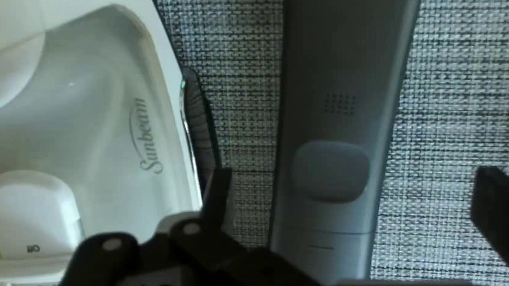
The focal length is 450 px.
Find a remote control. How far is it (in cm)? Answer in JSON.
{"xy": [341, 69], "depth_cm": 16.8}
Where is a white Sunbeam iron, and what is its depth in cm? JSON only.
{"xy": [135, 86], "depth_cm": 16.5}
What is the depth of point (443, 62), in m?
0.192
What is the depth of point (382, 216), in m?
0.215
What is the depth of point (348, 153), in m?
0.178
